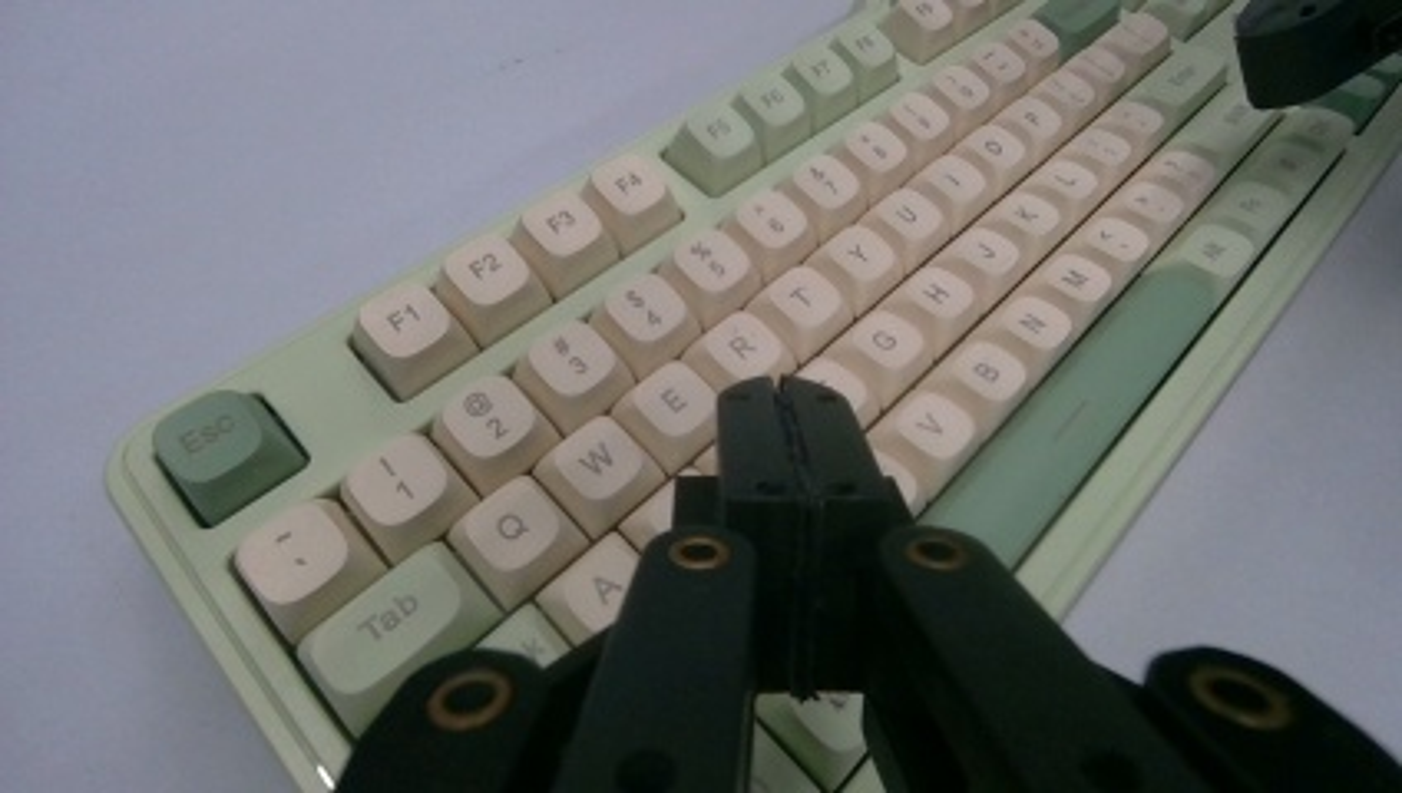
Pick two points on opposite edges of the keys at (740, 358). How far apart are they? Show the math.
Actual size ~ 1.8 cm
Endpoints: (714, 385), (773, 327)
Apparent size = sqrt((773 - 714)**2 + (385 - 327)**2) = 83 px
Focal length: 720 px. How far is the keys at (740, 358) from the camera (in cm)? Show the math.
Distance = focal length * actual size / apparent size = 720 * 1.8 / 83 = 15.6 cm
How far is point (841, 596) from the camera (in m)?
0.077
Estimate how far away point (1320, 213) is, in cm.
19.1
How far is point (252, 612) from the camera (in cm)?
11.6
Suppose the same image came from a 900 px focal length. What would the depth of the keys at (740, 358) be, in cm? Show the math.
Distance = focal length * actual size / apparent size = 900 * 1.8 / 83 = 19.5 cm
